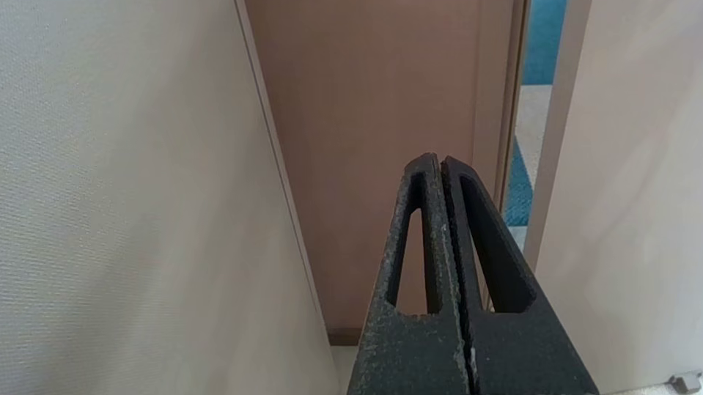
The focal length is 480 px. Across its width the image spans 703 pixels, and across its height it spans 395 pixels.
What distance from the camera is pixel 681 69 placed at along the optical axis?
1.507 feet

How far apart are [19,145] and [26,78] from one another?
0.108ft

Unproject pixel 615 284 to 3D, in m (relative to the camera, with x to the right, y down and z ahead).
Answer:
(0.381, 0.126, 0.649)

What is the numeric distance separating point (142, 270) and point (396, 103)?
47.6 cm

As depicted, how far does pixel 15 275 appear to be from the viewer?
0.23 metres

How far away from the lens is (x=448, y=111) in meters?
0.71

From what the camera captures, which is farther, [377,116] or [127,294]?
[377,116]

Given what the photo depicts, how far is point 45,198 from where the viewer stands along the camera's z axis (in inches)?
9.65

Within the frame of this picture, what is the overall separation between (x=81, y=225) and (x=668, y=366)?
0.89 m

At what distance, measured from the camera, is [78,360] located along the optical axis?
262 millimetres

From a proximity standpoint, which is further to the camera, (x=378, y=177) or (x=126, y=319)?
(x=378, y=177)

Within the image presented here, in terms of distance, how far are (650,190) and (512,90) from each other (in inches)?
8.91

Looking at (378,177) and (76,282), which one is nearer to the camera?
(76,282)

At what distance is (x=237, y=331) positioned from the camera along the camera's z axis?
1.540 ft

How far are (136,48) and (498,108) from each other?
50.6 cm

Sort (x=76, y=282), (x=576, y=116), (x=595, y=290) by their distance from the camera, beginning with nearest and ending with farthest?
(x=76, y=282) → (x=576, y=116) → (x=595, y=290)

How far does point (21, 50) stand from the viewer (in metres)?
0.24

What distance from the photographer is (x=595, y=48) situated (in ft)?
1.49

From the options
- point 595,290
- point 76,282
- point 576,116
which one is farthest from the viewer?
point 595,290

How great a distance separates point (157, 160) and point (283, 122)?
0.40 m

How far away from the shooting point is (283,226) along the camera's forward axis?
0.64 m

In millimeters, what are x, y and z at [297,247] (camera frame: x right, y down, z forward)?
(-76, 72, 701)

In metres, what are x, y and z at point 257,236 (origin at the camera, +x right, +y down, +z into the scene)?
(-0.102, 0.043, 0.539)
